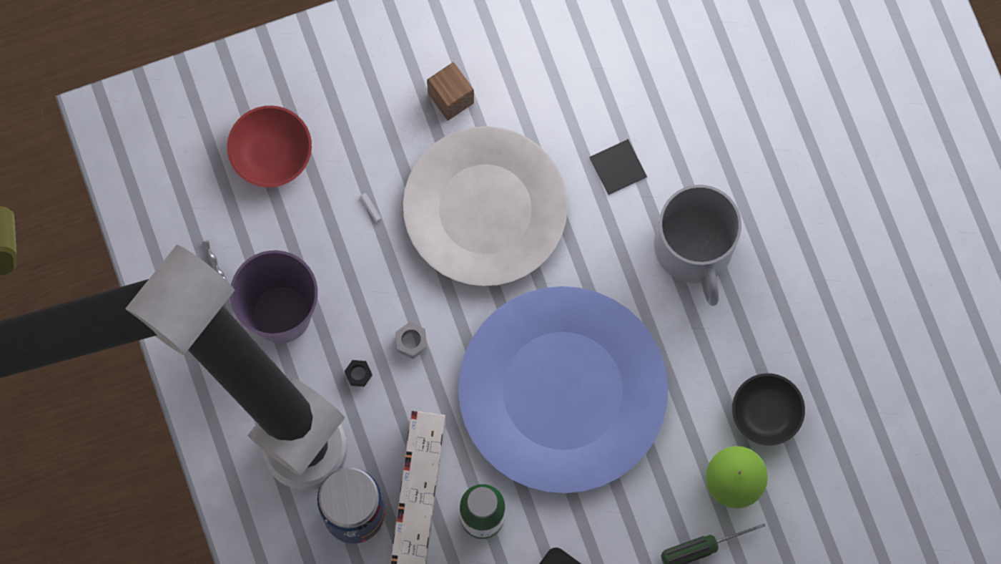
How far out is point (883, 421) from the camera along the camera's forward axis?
278.7cm

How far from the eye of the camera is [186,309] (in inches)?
91.18

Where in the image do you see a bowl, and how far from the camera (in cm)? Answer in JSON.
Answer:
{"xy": [768, 409], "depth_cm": 278.5}

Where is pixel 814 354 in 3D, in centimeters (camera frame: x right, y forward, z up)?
(33.5, 280.2, -7.8)

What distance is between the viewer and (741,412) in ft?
9.120

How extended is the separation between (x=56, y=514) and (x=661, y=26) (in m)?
1.163

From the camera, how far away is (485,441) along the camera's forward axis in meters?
2.766

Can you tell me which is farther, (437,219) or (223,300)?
(437,219)

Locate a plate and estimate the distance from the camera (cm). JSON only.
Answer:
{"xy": [485, 205], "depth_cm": 283.2}

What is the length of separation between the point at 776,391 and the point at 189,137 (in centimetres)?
69.2

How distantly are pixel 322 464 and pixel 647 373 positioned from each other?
358 mm

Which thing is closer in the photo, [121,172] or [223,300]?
[223,300]

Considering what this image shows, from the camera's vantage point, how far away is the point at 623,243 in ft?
9.277

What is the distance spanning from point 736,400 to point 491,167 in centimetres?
36.6

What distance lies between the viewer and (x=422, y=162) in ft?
9.275

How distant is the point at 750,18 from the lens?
2885 mm

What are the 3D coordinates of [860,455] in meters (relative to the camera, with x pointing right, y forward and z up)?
(0.382, 2.779, -0.184)

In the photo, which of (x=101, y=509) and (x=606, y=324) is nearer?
(x=606, y=324)

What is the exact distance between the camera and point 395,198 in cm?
283.7
